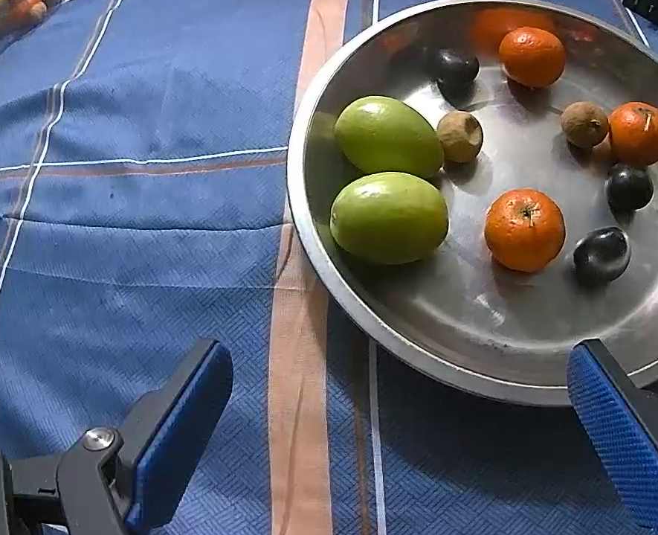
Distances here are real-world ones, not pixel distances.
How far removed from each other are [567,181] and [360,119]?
114mm

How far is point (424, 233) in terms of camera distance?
0.18 m

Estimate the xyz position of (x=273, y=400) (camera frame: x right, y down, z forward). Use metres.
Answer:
(-0.025, 0.058, 0.194)

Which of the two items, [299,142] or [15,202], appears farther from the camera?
[15,202]

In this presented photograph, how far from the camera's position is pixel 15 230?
10.02 inches

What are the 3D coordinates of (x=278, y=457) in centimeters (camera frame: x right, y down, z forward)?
(-2.4, 8.2, 18.4)

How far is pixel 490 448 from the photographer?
6.73 inches

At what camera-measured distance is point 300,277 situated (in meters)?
0.21

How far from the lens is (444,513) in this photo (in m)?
0.16

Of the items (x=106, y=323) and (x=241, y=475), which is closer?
(x=241, y=475)

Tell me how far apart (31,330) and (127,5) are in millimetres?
287

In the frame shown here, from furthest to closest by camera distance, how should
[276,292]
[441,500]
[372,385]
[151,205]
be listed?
[151,205], [276,292], [372,385], [441,500]

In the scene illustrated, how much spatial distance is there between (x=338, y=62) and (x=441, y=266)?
0.12 m

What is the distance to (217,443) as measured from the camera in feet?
0.62

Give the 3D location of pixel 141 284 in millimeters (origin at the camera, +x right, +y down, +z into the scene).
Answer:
(-99, 11, 226)

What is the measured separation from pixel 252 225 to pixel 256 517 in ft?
0.46

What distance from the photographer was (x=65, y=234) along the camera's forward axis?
246 mm

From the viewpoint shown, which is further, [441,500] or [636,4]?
[636,4]

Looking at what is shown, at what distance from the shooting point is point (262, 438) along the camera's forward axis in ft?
0.62

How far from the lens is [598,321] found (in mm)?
183

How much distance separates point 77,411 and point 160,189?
0.13 metres

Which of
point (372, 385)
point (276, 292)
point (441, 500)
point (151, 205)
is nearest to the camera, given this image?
point (441, 500)

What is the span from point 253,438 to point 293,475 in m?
0.02
